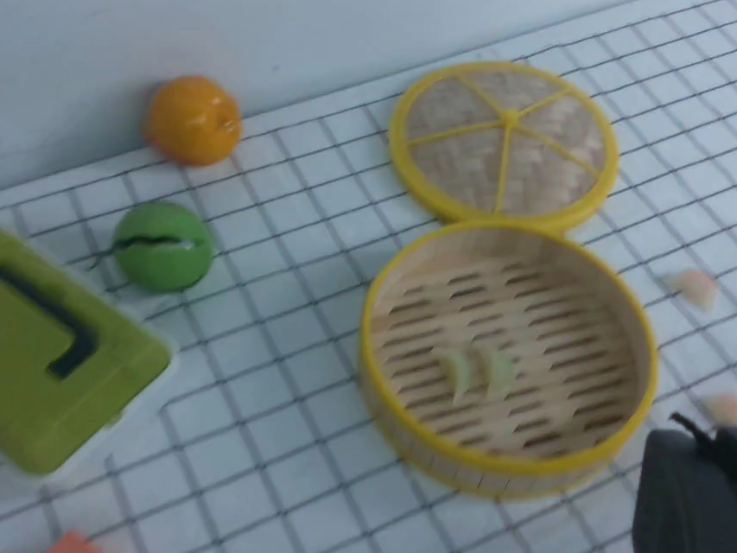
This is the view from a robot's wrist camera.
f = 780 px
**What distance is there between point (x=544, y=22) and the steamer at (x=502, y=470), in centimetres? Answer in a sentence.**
The 3D distance between point (x=544, y=22) and the steamer at (x=502, y=470) comes to 54.8 centimetres.

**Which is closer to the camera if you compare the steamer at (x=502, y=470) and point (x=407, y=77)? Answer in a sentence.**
For the steamer at (x=502, y=470) versus point (x=407, y=77), closer to the camera is the steamer at (x=502, y=470).

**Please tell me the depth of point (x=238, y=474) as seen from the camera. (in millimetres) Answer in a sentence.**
In camera coordinates, point (x=238, y=474) has a depth of 579 millimetres.

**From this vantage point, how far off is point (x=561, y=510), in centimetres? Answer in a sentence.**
The distance between the lens and point (x=561, y=510) is 57.6 centimetres.

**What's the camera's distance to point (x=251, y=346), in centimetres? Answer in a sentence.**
Point (x=251, y=346) has a depth from the camera of 64.1 centimetres.

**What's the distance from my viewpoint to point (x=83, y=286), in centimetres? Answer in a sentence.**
Looking through the camera, point (x=83, y=286) is about 56.7 centimetres away.

